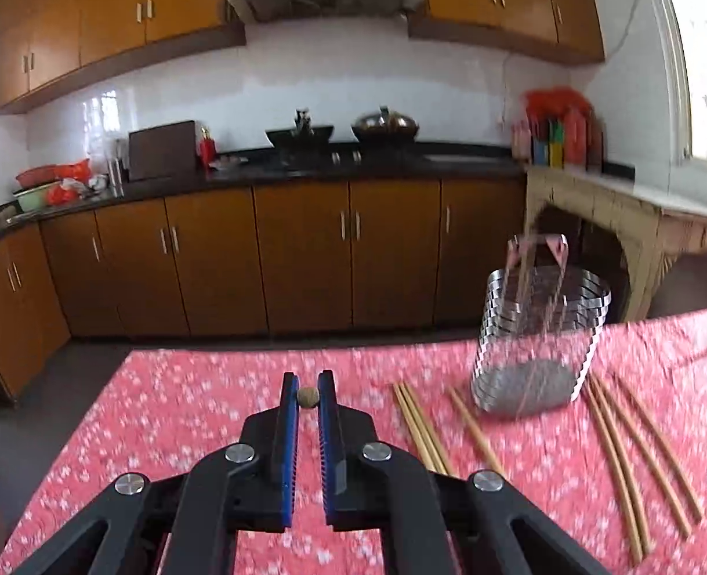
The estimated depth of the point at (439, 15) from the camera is 121.1 cm.
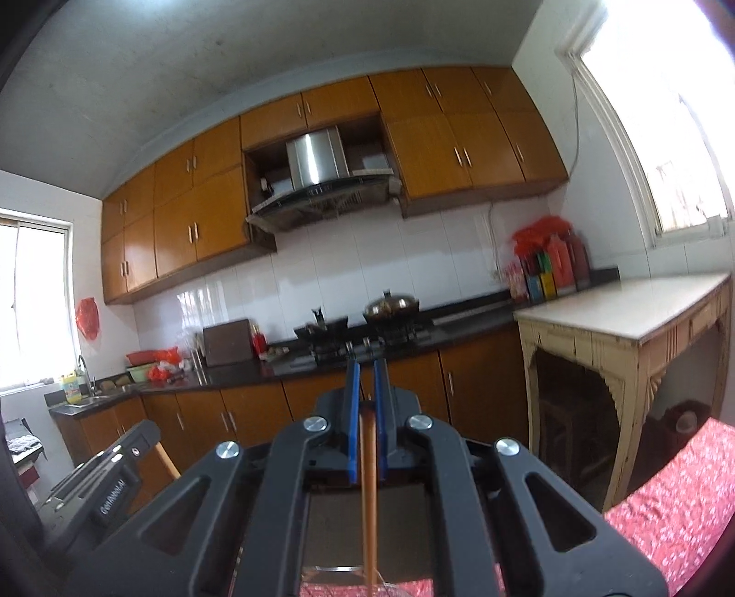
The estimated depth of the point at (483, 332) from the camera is 116.6 cm.
